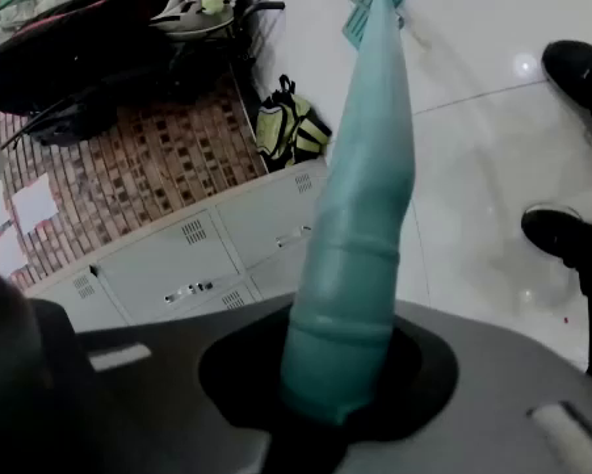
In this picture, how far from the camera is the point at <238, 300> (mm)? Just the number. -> 724
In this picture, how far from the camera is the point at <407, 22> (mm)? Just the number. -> 238
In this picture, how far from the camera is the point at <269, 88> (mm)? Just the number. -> 824
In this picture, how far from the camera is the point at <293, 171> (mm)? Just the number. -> 726
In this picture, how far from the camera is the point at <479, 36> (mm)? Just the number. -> 149
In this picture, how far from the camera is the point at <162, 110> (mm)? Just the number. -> 792
